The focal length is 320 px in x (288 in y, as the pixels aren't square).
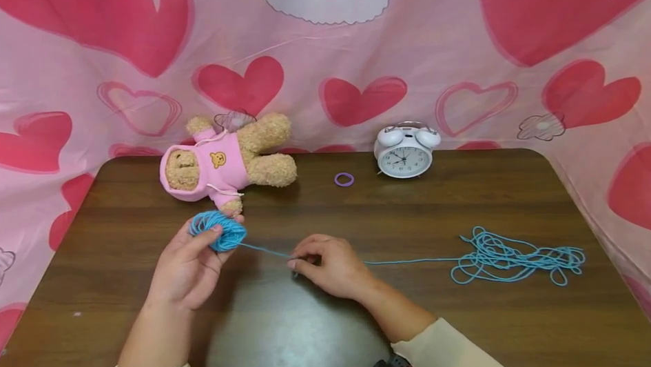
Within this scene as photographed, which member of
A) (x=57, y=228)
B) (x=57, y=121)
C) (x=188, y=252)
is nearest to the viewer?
(x=188, y=252)

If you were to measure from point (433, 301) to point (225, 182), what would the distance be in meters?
0.433

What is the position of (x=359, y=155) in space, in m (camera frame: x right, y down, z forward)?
(0.078, -0.073, 0.743)

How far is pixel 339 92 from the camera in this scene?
1.791 ft

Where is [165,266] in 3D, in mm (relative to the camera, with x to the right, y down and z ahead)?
(-201, 116, 395)

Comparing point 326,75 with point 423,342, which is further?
point 326,75

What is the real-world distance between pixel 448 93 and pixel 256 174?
0.388m

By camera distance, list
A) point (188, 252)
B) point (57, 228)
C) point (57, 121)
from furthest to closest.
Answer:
point (57, 228)
point (57, 121)
point (188, 252)

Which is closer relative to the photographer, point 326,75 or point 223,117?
point 326,75

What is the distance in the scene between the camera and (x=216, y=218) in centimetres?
44.7

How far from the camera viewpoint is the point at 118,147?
0.688 metres

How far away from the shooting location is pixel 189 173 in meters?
0.579

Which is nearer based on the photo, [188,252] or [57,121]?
[188,252]

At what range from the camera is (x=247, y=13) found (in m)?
0.428

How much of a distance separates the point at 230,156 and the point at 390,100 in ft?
1.057

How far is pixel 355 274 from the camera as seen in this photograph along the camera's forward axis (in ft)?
1.500

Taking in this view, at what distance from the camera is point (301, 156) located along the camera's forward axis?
75.5cm

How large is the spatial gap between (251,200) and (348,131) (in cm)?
25.4

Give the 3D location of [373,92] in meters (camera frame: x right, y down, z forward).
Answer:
(0.084, -0.177, 0.557)

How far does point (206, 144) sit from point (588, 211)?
0.734m

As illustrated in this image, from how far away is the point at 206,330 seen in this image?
1.699ft

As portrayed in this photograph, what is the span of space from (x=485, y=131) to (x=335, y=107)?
1.107 ft

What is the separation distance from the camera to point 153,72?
493mm
